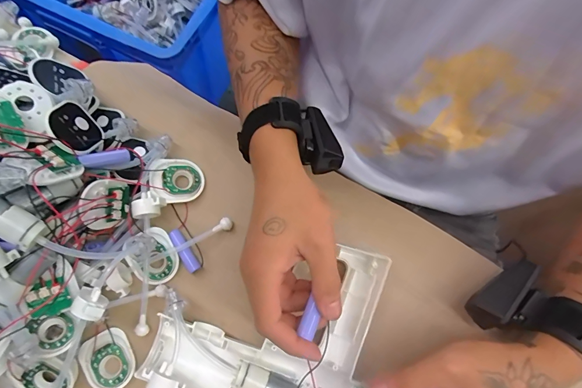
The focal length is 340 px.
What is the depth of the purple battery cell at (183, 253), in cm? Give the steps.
Edge pixels: (172, 230), (196, 271)
Actual size: about 5.1 cm
Apparent size = sqrt((196 - 172)^2 + (271 - 230)^2) = 48 px
Depth = focal length * actual size / apparent size = 340 * 5.1 / 48 = 36.1 cm
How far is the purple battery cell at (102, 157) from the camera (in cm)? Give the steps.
Edge pixels: (80, 162), (131, 154)
Actual size: about 5.2 cm
Apparent size = sqrt((131 - 80)^2 + (162 - 154)^2) = 52 px
Depth = focal length * actual size / apparent size = 340 * 5.2 / 52 = 34.0 cm
